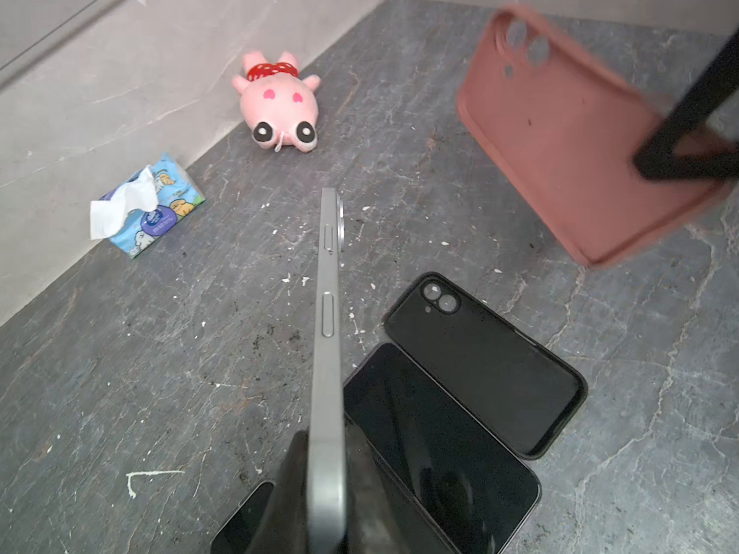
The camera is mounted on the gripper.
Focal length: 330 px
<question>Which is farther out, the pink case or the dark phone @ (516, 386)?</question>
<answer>the dark phone</answer>
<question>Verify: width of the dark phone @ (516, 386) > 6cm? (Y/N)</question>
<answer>Y</answer>
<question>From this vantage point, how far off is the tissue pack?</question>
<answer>approx. 48.5cm</answer>
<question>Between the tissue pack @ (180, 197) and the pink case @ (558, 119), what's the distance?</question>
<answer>approx. 45.9cm</answer>
